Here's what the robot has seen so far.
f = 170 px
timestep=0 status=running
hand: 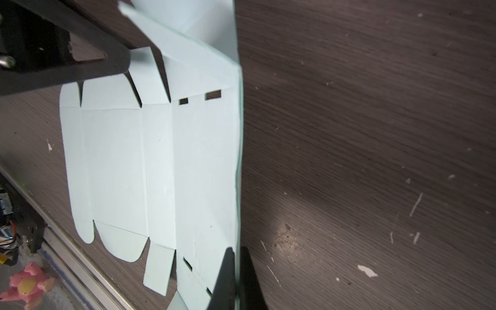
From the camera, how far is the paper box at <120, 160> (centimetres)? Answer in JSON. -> {"answer_cm": 19.8}
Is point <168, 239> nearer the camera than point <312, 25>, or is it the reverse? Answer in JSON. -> {"answer": "point <312, 25>"}
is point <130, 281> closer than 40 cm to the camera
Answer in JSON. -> {"answer": true}
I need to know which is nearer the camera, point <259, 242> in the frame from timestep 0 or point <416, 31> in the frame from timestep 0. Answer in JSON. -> {"answer": "point <416, 31> in the frame from timestep 0"}
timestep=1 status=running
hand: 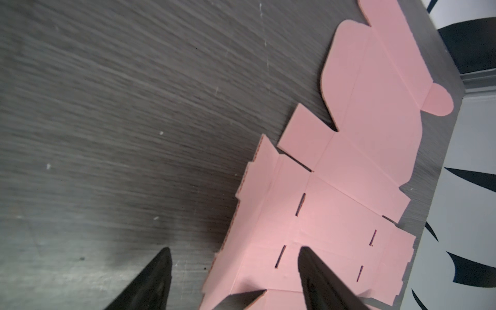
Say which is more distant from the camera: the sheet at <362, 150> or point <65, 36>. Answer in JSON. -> {"answer": "sheet at <362, 150>"}
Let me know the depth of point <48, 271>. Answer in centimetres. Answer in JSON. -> {"answer_cm": 8.4}
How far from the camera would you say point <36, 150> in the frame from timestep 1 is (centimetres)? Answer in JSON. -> {"answer_cm": 7.6}
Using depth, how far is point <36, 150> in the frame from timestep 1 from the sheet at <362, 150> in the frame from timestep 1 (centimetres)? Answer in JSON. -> {"answer_cm": 23.9}
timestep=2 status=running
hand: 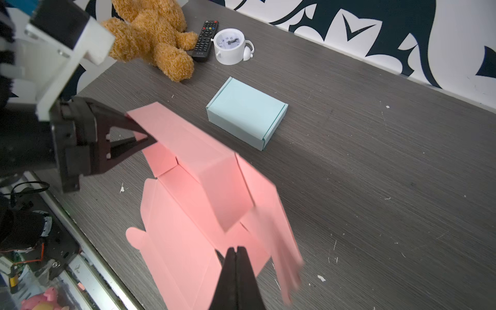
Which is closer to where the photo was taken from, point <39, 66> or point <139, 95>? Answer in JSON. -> {"answer": "point <39, 66>"}
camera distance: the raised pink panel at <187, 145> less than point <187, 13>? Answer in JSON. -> {"answer": true}
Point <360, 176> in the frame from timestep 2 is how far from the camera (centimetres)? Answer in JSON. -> {"answer_cm": 34.9}
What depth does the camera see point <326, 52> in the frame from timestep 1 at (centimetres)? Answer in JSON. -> {"answer_cm": 14.6}
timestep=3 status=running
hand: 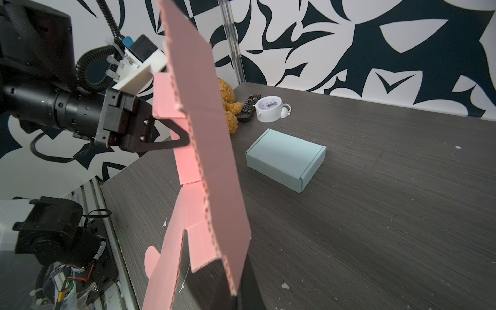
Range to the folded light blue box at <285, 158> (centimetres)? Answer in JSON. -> {"answer_cm": 38.4}
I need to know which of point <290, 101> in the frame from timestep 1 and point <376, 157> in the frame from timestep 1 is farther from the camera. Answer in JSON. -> {"answer": "point <376, 157> in the frame from timestep 1"}
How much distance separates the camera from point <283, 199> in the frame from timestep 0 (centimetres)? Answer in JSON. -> {"answer_cm": 14.7}
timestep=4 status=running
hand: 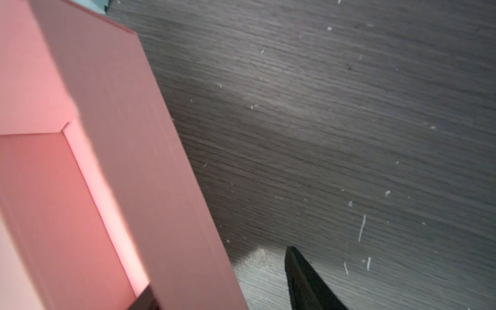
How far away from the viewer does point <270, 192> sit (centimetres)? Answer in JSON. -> {"answer_cm": 11.3}
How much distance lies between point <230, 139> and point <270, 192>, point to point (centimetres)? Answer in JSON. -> {"answer_cm": 4.2}
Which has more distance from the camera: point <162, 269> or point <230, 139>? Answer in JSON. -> {"answer": "point <230, 139>"}
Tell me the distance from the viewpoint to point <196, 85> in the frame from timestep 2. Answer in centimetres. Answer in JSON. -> {"answer_cm": 47.3}
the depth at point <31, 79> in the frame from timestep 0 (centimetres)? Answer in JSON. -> {"answer_cm": 10.7}
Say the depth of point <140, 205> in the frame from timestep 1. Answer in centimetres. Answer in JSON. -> {"answer_cm": 9.8}
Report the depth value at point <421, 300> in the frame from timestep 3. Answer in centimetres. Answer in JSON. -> {"answer_cm": 21.9}
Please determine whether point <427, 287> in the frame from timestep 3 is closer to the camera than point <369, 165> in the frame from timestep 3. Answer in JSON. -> {"answer": true}
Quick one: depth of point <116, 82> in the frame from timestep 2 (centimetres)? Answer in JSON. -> {"answer_cm": 50.1}
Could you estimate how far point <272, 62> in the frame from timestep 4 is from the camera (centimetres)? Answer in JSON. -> {"answer_cm": 10.6}
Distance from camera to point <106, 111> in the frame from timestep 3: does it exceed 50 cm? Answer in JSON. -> {"answer": false}
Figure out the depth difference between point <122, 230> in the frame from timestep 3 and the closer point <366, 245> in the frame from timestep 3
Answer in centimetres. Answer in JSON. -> {"answer_cm": 15.1}
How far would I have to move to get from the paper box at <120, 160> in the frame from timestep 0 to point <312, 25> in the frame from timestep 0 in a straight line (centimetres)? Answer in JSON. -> {"answer_cm": 22.2}
